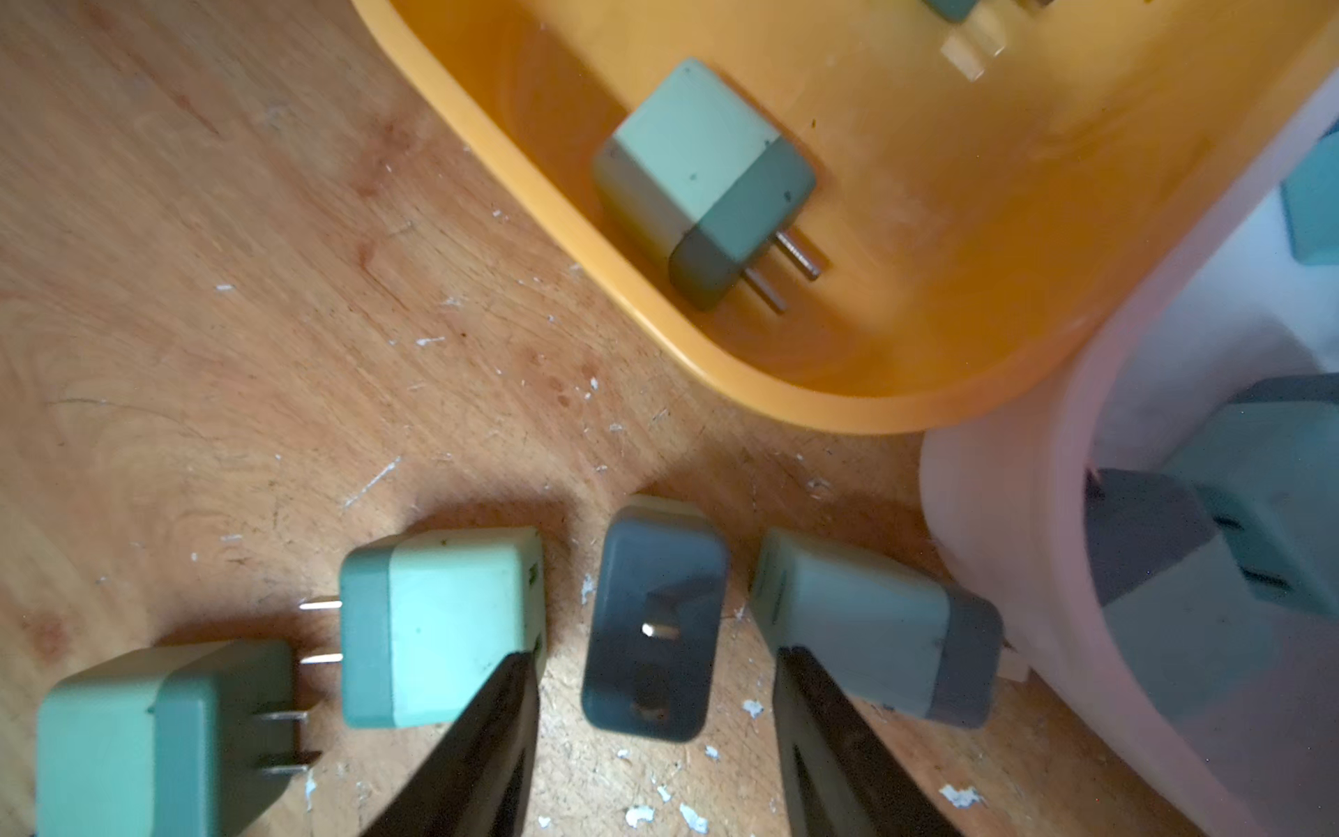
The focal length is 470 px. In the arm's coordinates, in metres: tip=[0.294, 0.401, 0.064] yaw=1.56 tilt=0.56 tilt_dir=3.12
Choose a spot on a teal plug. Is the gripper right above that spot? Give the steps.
Teal plug: pixel (164, 730)
Where the gripper would land: (658, 675)
Offset right in the picture: about -0.118 m
Offset up in the picture: about -0.021 m
Picture right, in the arm's axes = (cos(yaw), sin(yaw)) = (cos(1.56), sin(1.56)) = (0.011, 1.000)
Picture up, in the arm's axes = (-sin(yaw), cos(yaw)) = (-1.000, 0.011)
Move = offset right * picture right + offset up * picture up = -0.118 * (0.011, 1.000) + (-0.021) * (-1.000, 0.011) = (0.020, -0.118) m
New position = tip + move = (0.294, 0.401) + (0.020, -0.118) = (0.314, 0.283) m
Distance to move = sqrt(0.020^2 + (-0.118)^2) = 0.120 m
Lined up (within 0.02 m)? 0.120 >= 0.02, so no
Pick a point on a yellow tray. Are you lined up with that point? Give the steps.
Yellow tray: pixel (1025, 146)
Where the gripper would land: (658, 675)
Offset right in the picture: about 0.113 m
Offset up in the picture: about 0.130 m
Picture right, in the arm's axes = (cos(yaw), sin(yaw)) = (cos(1.56), sin(1.56)) = (0.011, 1.000)
Picture up, in the arm's axes = (-sin(yaw), cos(yaw)) = (-1.000, 0.011)
Move = offset right * picture right + offset up * picture up = 0.113 * (0.011, 1.000) + 0.130 * (-1.000, 0.011) = (-0.129, 0.114) m
New position = tip + move = (0.294, 0.401) + (-0.129, 0.114) = (0.165, 0.515) m
Distance to move = sqrt((-0.129)^2 + 0.114^2) = 0.172 m
Lined up (within 0.02 m)? 0.172 >= 0.02, so no
